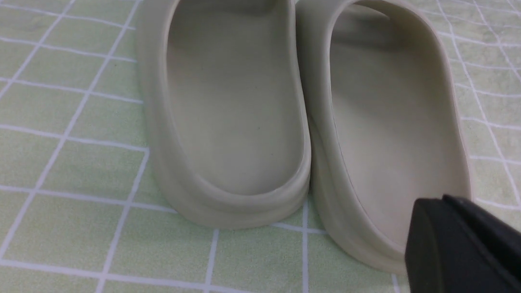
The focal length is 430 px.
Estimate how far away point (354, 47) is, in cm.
32.5
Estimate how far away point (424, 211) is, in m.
0.107
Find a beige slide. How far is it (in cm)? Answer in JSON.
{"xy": [384, 105], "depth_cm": 30.0}
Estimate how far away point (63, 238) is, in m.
0.214
